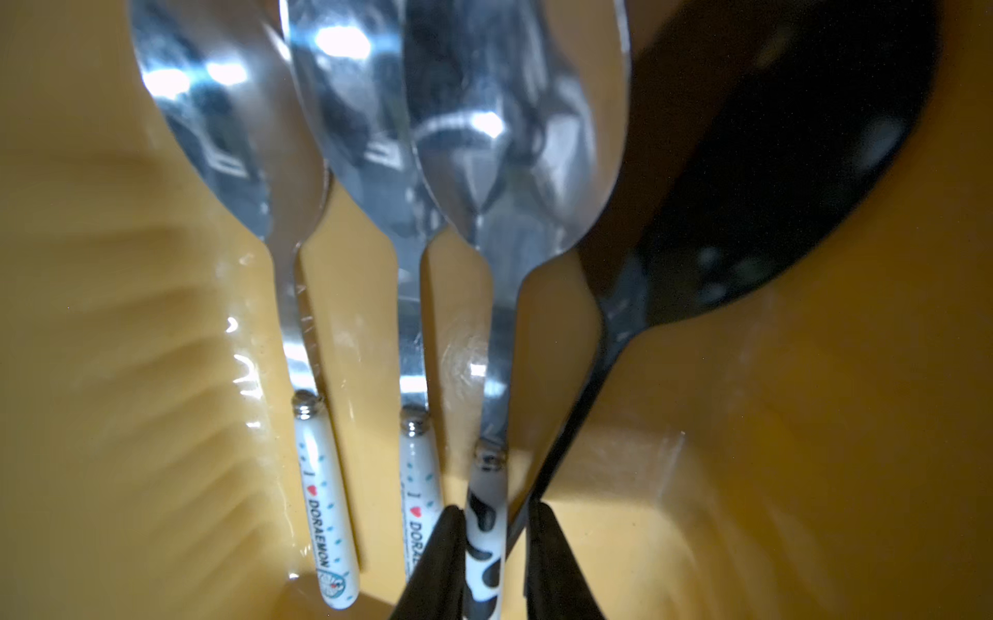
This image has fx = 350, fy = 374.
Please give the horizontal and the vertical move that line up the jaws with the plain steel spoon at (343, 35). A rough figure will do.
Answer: Left: 3 centimetres, then up: 10 centimetres
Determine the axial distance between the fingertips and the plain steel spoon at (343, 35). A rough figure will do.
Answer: 1 centimetre
